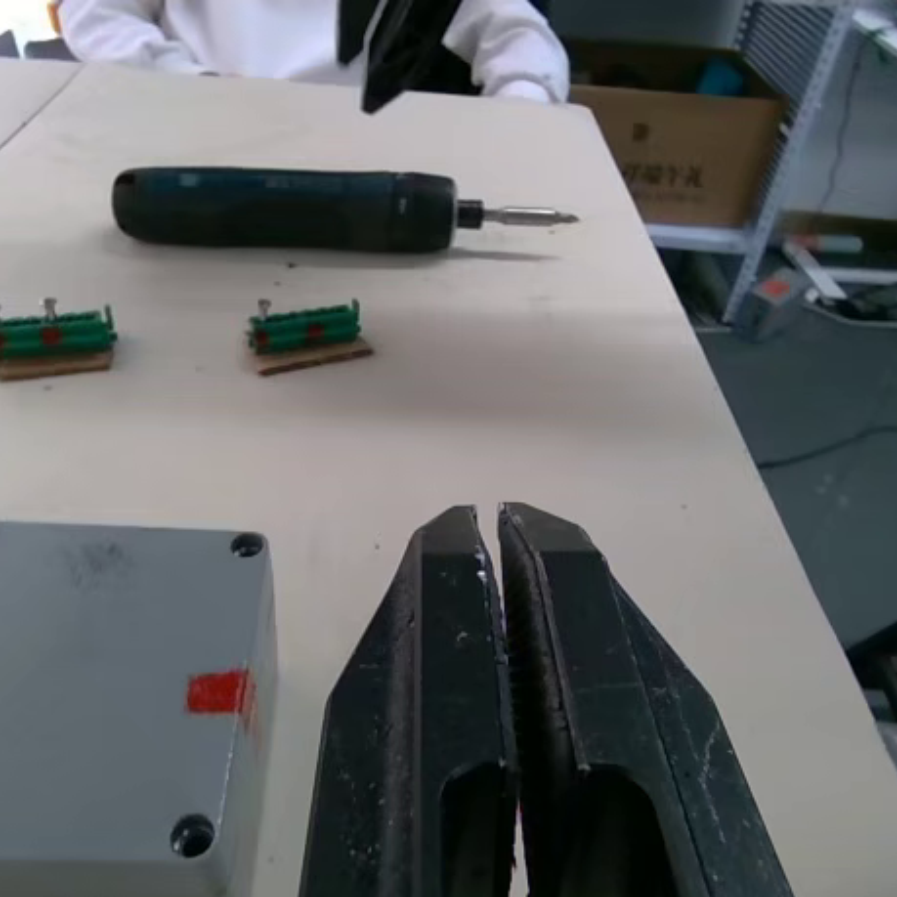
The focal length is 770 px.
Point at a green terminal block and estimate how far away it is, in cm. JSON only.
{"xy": [333, 323], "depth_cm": 32.7}
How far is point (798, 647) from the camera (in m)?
0.24
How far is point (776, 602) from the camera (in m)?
0.25
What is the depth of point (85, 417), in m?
0.29
